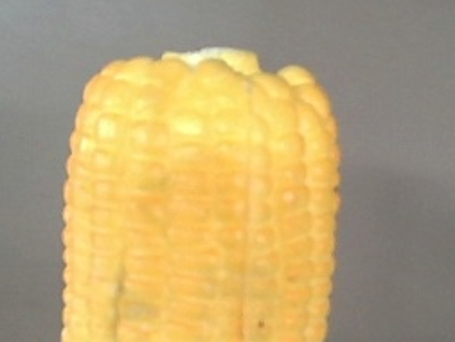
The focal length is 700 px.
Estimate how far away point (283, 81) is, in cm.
12.2
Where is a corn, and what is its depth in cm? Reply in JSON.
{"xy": [202, 198], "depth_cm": 11.4}
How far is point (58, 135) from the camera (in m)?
0.377
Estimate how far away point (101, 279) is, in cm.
11.9
